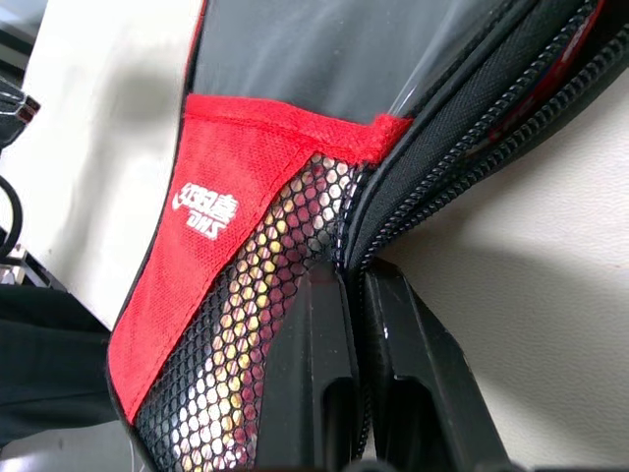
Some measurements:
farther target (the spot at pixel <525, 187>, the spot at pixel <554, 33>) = spot at pixel <525, 187>
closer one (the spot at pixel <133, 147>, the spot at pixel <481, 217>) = spot at pixel <481, 217>
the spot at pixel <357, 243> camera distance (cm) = 8.2
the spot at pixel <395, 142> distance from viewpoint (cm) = 8.1
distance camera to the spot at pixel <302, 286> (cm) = 8.0
